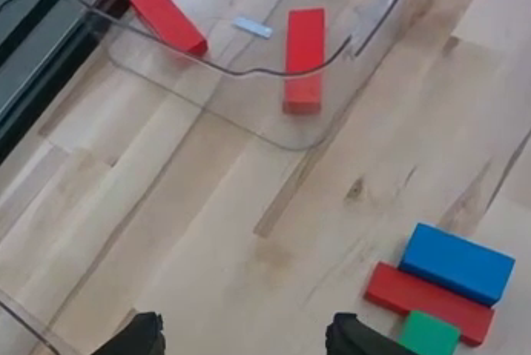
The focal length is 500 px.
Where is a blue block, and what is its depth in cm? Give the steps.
Pixel: (467, 268)
Opposite edges: (447, 288), (466, 239)
Apparent size = √((466 − 447)² + (288 − 239)²) = 53 px
Physical size ≈ 3.3 cm
Distance from the camera = focal length × physical size ÷ apparent size = 500 × 3.3 ÷ 53 = 31.1 cm
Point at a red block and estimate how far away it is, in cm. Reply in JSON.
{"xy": [399, 291], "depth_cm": 31.8}
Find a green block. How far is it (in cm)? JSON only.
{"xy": [430, 335], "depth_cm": 29.3}
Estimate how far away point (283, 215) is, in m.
0.369
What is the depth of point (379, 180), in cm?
36.2
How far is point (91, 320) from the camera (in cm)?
37.3
